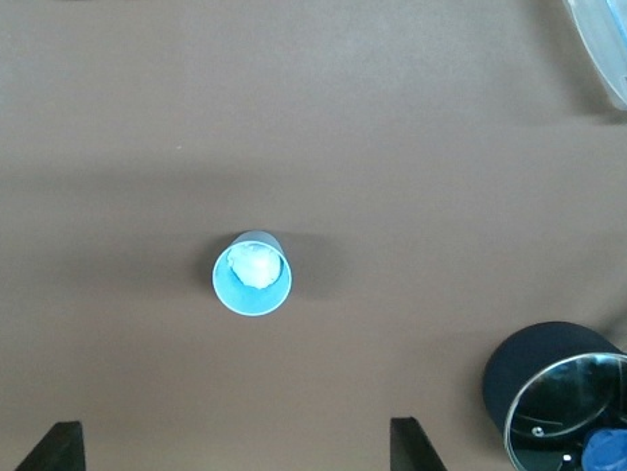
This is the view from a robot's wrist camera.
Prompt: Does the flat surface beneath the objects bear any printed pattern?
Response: No, the surface is plain and greyish-brown, without a printed pattern.

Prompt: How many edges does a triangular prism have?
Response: Nine edges

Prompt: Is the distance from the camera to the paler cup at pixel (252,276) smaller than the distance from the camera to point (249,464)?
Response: yes

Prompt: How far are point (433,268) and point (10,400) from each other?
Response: approx. 540 mm

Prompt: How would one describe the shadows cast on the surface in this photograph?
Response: Soft and diffuse

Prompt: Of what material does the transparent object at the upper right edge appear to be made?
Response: Clear plastic or glass

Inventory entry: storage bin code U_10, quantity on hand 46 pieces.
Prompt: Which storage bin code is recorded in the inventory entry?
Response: The recorded storage bin code is U_10.

